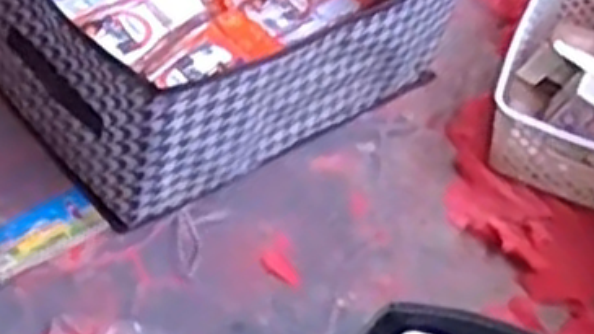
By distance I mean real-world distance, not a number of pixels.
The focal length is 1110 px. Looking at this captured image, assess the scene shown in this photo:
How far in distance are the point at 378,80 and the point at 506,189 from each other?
0.172 meters

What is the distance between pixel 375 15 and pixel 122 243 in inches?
12.65

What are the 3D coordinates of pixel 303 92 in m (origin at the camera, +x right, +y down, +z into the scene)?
(0.006, -0.071, 1.059)

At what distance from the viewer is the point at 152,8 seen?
116.4 cm

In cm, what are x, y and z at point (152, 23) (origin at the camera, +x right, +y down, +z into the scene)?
(-15.1, -14.9, 114.9)

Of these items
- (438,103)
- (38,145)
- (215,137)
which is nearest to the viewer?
(215,137)

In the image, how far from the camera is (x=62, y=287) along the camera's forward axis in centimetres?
99.3

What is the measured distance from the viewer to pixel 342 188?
1142 mm

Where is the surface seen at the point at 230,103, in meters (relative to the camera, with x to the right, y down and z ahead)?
(-0.058, -0.055, 0.974)

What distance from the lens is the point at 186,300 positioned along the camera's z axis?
101.4 cm

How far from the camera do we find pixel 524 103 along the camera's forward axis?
3.974 feet

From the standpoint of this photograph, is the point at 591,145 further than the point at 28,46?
Yes

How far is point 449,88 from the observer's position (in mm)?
1271

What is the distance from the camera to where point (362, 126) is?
3.939ft

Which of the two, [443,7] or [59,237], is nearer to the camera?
[59,237]

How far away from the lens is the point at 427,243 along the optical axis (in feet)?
3.660

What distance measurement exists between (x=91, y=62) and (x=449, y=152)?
423 millimetres

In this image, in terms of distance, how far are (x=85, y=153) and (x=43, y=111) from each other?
75mm

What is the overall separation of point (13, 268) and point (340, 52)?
0.363m

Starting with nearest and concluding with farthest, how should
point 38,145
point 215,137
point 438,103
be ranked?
point 215,137 < point 38,145 < point 438,103

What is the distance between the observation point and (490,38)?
1.357 m

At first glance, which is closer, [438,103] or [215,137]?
[215,137]

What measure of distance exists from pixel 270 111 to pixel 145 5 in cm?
21.9
